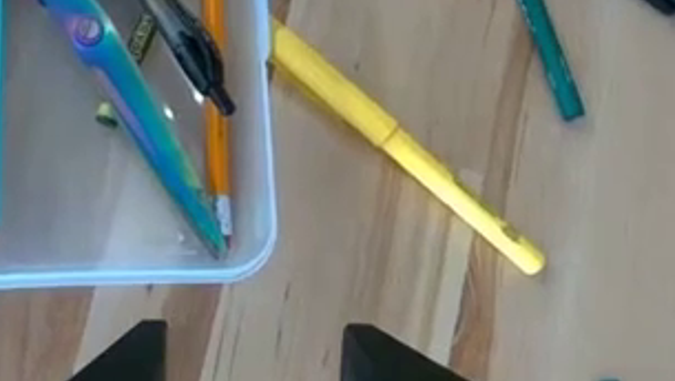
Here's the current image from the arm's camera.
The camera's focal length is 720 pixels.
Q1. In this picture, how far from the camera is the yellow highlighter near (408, 153)?
A: 27.3 cm
B: 125.2 cm
C: 268.4 cm
D: 58.4 cm
A1. A

Q2. Find the distance between pixel (410, 218) and the camera.
A: 27.8 cm
B: 56.0 cm
A2. A

Q3. How far away from the viewer does the green crayon near (541, 21) sit?
A: 46.5 cm
B: 30.2 cm
A3. B

Q4. If I drew a straight line from pixel (465, 313) to the scissors near (69, 9), how long would it be?
A: 18.0 cm
B: 8.4 cm
A4. A

Q5. If I drew a straight line from the orange pencil near (217, 29) to the yellow highlighter near (408, 153), how long would it be?
A: 16.5 cm
B: 2.2 cm
C: 4.3 cm
D: 8.4 cm
A5. D

Q6. Please report the distance between the lens and the orange pencil near (217, 29).
A: 14.2 cm
B: 26.9 cm
C: 7.5 cm
A6. B

Q7. What's the depth to the scissors near (69, 9)?
A: 14.2 cm
B: 24.1 cm
A7. B

